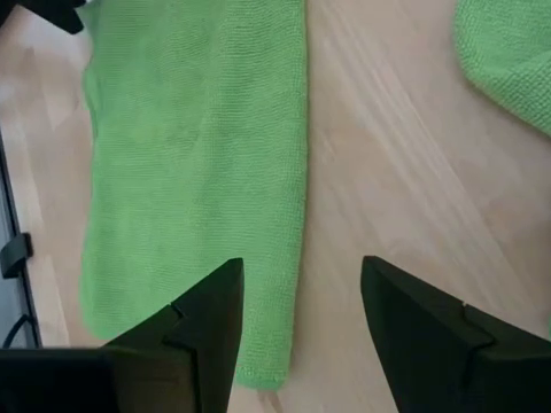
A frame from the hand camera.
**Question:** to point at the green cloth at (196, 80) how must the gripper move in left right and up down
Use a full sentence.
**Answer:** Centering the claw on the green cloth at (196, 80) means moving it 0.060 m left and 0.049 m up.

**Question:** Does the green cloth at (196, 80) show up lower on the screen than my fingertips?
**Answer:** No.

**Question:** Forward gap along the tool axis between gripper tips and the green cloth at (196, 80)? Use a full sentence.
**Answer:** Along where the gripper points, the separation between its tips and the green cloth at (196, 80) is 0.183 m.

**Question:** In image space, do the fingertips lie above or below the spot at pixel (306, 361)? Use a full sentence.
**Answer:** In the photo, the fingertips are above the spot at pixel (306, 361).

